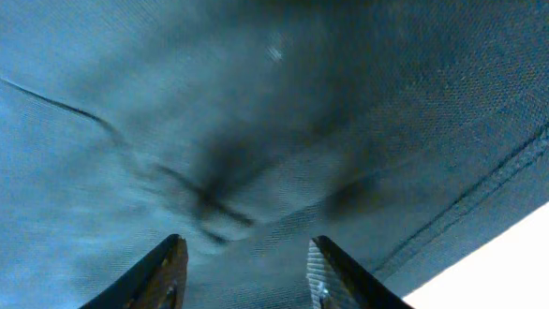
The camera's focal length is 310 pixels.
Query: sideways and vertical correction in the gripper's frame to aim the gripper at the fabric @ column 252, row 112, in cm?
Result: right by 0.2 cm and up by 3.9 cm
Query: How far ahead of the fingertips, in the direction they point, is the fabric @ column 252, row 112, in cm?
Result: approx. 2.0 cm
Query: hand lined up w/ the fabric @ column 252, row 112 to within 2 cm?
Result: no
